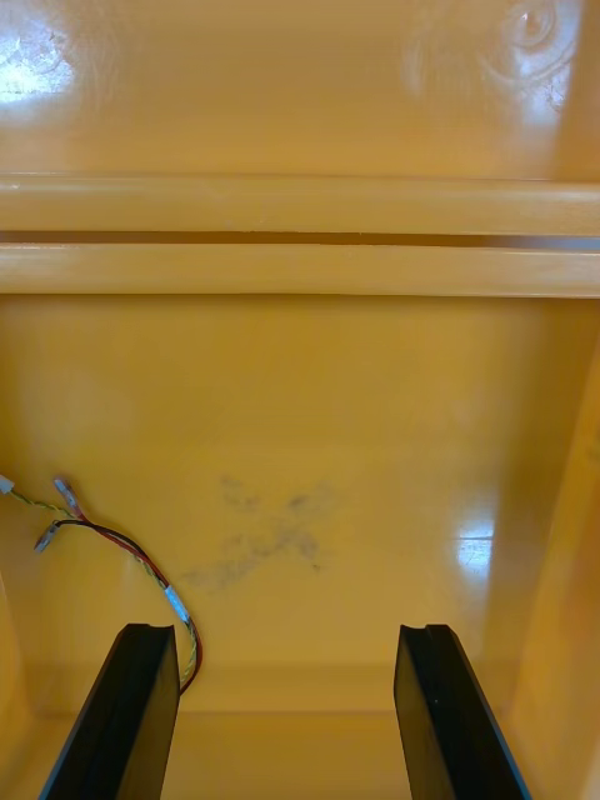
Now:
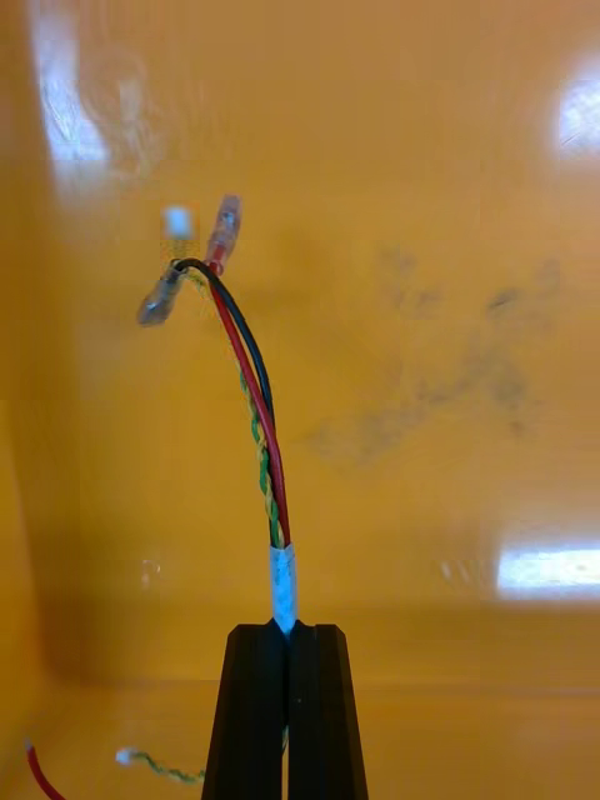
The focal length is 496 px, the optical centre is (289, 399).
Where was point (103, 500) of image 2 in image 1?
[60, 613]
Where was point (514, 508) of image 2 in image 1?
[321, 610]
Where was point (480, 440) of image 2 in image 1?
[294, 575]
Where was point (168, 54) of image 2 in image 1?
[81, 381]
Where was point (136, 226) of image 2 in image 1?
[70, 468]
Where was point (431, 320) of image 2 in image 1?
[255, 513]
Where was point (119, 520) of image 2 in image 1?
[71, 624]
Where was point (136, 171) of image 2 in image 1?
[67, 439]
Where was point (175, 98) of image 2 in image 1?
[88, 402]
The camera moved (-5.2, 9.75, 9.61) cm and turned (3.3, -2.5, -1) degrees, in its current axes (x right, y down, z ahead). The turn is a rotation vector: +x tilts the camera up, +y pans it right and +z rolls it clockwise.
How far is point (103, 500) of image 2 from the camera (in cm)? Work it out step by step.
In image 1: (60, 613)
Lens distortion: small
Corrected for the turn = (60, 613) rotated by (-3.3, 2.5, 1) degrees = (76, 639)
Disparity in y = 639 - 500 = 139 px
Pixels from centre = 639 - 399 = 240 px
Depth = (focal length * move down - pixels from centre * move ahead) / disparity = (496 * 9.75 - 240 * 9.61) / 139 = (4836 - 2306.4) / 139 = 2529.6 / 139 = 18.2 cm
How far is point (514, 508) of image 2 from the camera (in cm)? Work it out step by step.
In image 1: (321, 610)
Lens distortion: small
Corrected for the turn = (321, 610) rotated by (-3.3, 2.5, 1) degrees = (340, 646)
Disparity in x = 340 - 514 = -174 px
Pixels from centre = 340 - 289 = 51 px
Depth = (focal length * move right - pixels from centre * move ahead) / disparity = (496 * (-5.2) - 51 * 9.61) / (-174) = (-2579.2 - 490.11) / (-174) = -3069.31 / (-174) = 17.6 cm
